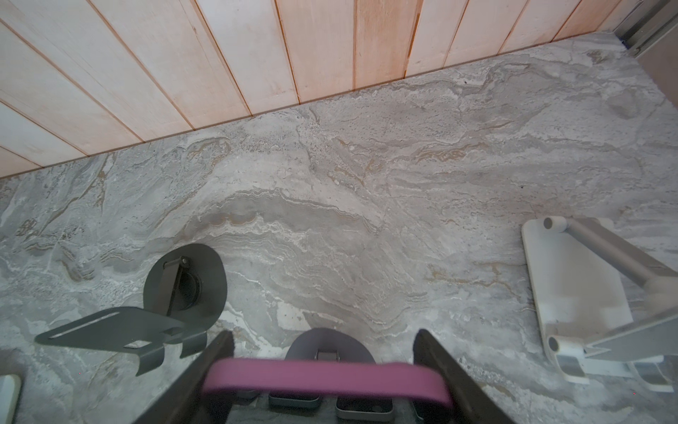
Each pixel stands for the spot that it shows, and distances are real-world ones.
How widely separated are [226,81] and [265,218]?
0.15 meters

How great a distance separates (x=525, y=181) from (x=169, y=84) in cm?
37.4

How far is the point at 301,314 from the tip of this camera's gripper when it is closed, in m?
0.13

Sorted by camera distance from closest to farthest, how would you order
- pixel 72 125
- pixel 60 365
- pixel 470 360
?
1. pixel 470 360
2. pixel 60 365
3. pixel 72 125

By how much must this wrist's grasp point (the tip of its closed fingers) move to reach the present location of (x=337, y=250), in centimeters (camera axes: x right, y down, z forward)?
(1.5, -1.2, 13.3)

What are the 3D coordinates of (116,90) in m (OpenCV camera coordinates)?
(-0.214, -0.114, 0.246)

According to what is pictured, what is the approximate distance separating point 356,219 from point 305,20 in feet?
0.60

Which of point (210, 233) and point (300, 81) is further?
point (300, 81)

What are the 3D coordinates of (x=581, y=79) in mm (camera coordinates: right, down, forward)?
(284, -131, 258)

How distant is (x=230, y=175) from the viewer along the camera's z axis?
0.869 ft

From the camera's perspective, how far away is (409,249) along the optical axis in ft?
0.72

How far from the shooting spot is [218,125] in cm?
28.9

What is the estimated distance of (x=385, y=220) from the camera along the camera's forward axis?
232 mm

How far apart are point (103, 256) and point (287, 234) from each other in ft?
0.65

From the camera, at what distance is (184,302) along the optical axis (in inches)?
8.63

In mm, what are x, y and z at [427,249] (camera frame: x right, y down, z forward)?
(97, 37, 219)

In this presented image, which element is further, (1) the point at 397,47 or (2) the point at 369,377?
(1) the point at 397,47

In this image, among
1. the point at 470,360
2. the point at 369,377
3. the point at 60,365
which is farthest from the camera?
the point at 60,365

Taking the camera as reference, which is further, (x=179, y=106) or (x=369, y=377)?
(x=179, y=106)

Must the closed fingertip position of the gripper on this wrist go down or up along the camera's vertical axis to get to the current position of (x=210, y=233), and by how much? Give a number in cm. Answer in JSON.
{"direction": "up", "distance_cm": 2.6}

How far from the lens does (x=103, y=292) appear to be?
0.779 feet

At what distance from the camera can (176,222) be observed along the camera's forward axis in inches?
9.98

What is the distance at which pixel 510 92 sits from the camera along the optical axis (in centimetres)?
26.3

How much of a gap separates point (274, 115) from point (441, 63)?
0.701 feet

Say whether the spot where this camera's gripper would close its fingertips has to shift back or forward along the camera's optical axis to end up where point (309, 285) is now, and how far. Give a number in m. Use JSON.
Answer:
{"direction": "forward", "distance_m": 0.125}

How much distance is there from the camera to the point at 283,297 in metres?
0.22

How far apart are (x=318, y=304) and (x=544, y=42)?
405mm
